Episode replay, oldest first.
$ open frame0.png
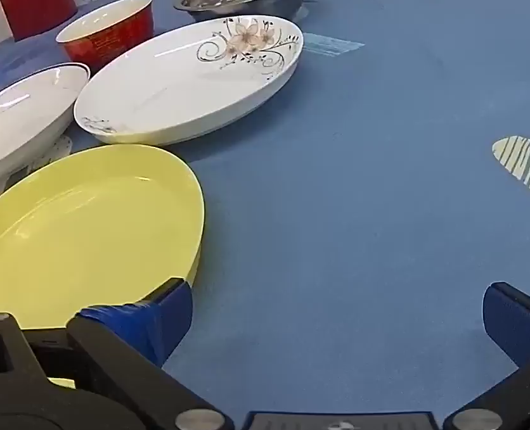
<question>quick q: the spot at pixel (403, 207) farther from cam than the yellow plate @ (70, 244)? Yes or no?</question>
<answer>no</answer>
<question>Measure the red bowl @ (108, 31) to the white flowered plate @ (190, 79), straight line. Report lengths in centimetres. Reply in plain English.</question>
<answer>Close to 10.5 cm.</answer>
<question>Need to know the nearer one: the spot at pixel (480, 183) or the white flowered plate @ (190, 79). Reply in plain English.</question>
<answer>The spot at pixel (480, 183) sits closer.</answer>
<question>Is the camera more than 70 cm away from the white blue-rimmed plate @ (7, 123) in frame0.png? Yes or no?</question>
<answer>no</answer>
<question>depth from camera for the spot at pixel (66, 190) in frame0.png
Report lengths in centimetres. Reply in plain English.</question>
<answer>The spot at pixel (66, 190) in frame0.png sits about 29.5 cm away.</answer>
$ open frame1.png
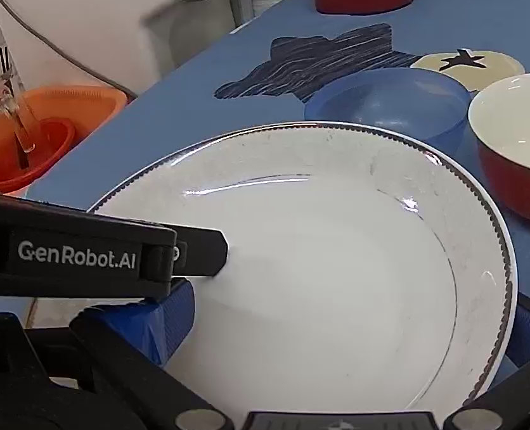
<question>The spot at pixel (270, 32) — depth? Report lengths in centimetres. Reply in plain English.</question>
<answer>I'd estimate 55.3 cm.</answer>
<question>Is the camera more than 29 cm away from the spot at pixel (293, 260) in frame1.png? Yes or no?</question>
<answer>no</answer>
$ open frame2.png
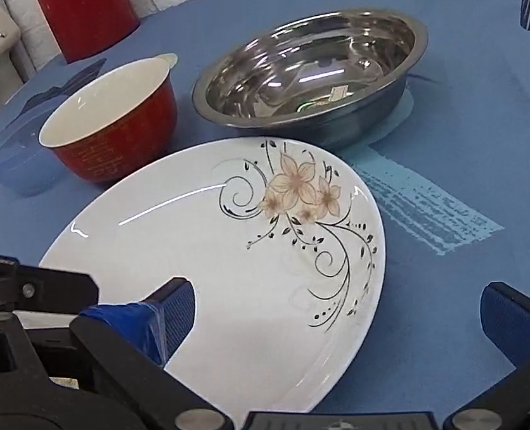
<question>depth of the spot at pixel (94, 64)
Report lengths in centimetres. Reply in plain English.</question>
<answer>It's 61.4 cm away.</answer>
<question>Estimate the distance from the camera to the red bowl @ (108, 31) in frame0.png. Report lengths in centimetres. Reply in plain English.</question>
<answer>Depth: 40.1 cm.</answer>
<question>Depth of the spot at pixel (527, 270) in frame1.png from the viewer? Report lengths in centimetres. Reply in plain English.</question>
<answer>Looks like 20.6 cm.</answer>
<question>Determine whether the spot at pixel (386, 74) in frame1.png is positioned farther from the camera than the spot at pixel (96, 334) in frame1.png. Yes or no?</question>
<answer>yes</answer>
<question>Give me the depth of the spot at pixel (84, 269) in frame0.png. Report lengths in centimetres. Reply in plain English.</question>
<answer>It's roughly 24.2 cm from the lens.</answer>
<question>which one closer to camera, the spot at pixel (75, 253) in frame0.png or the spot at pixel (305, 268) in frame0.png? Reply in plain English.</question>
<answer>Looks like the spot at pixel (305, 268) in frame0.png.</answer>
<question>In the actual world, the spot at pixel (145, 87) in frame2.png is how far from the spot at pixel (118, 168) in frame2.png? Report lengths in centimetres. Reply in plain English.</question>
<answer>Somewhere around 7.8 cm.</answer>
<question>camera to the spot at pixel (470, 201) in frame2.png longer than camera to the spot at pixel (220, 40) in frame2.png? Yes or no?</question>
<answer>no</answer>
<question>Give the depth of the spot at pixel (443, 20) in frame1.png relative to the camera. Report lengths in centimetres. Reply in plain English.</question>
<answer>Approximately 48.7 cm.</answer>
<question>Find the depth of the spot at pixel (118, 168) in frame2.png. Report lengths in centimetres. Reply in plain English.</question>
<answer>The depth is 30.4 cm.</answer>
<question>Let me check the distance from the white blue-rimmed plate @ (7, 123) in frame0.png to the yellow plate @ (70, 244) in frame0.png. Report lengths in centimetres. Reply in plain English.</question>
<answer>The distance is about 22.8 cm.</answer>
